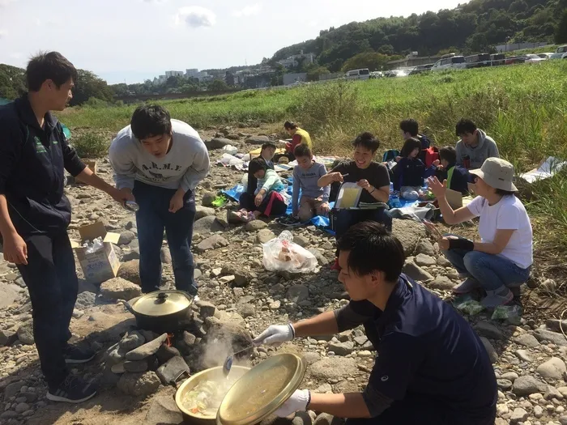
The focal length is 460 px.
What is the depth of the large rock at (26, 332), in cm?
331.8
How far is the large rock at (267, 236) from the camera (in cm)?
530.9
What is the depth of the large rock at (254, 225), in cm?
567.2
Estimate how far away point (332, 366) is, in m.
2.91
